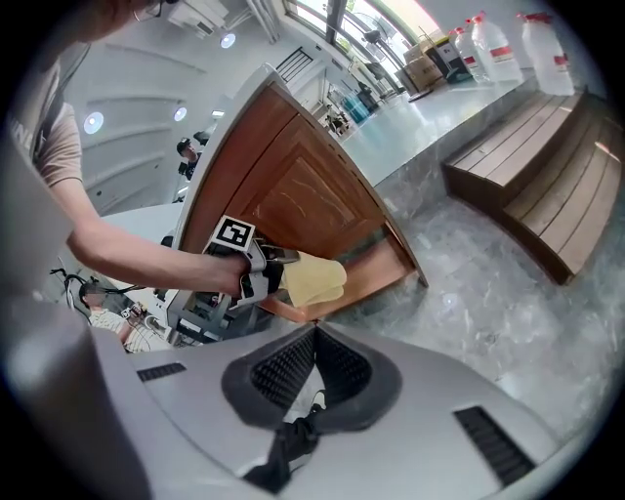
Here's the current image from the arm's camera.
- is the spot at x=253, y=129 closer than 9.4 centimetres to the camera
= No.
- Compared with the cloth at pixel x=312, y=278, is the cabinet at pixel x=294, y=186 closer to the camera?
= Yes.
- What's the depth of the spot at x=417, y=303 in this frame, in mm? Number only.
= 493
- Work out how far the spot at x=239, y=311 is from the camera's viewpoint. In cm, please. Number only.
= 134.3
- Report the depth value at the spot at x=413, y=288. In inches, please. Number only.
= 21.2
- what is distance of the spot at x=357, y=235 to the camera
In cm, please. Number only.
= 35.0
